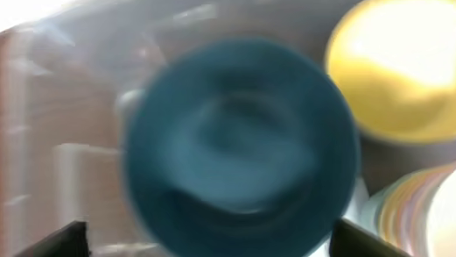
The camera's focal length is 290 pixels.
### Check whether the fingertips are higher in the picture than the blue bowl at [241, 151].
No

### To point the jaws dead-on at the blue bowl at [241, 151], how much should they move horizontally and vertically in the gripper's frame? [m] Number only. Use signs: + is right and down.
(0.03, 0.05)

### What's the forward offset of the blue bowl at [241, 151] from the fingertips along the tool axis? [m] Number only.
0.15

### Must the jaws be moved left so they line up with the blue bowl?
No

